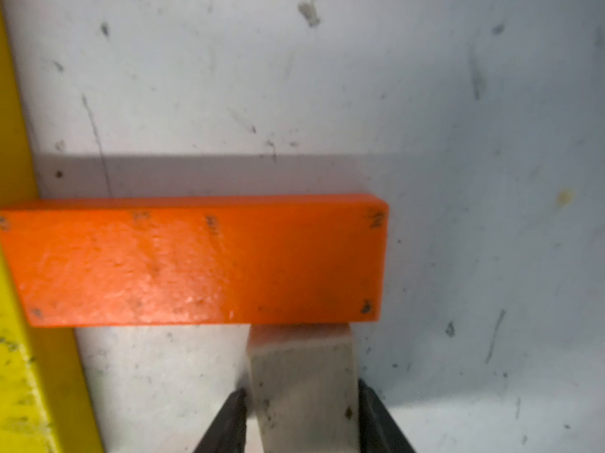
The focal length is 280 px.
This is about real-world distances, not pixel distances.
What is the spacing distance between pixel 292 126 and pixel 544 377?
0.109 meters

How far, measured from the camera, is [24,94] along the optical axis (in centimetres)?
6.5

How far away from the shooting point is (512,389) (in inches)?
3.63

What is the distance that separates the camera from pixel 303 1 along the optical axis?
6.5 centimetres

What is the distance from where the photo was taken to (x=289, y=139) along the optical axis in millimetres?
71

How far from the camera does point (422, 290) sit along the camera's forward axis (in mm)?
83

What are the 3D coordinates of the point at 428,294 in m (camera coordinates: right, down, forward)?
(0.037, 0.019, 0.083)

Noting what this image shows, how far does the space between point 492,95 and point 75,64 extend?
0.098 m

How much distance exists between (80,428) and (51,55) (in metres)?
0.101

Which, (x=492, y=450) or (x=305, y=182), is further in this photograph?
(x=492, y=450)

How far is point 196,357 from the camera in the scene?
0.283 feet

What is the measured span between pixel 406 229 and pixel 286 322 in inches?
1.58

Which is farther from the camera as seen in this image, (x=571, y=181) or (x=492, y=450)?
(x=492, y=450)

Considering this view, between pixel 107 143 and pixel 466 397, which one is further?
pixel 466 397

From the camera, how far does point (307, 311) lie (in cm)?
6.8

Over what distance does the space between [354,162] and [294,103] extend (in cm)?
2.0

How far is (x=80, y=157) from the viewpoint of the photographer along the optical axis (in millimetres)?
70

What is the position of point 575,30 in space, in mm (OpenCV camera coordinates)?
(62, -41, 68)

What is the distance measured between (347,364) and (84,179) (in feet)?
0.267

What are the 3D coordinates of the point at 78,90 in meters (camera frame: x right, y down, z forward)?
(-0.053, -0.030, 0.066)

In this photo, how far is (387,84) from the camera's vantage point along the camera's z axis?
69 millimetres
